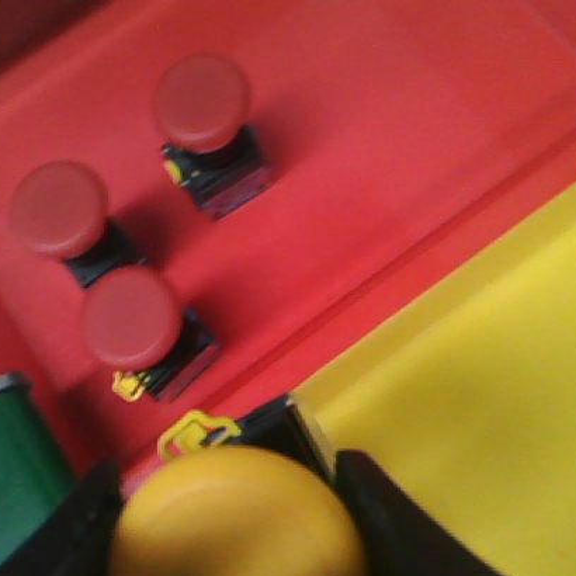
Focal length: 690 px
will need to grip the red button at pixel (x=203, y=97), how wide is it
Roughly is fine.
Approx. 4 centimetres

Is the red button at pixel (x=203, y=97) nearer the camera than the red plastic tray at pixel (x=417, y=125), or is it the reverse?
The red button

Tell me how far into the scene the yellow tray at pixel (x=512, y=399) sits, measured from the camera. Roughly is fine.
Approx. 30 centimetres

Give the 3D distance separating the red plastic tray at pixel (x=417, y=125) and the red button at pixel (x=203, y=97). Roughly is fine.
Approx. 12 centimetres

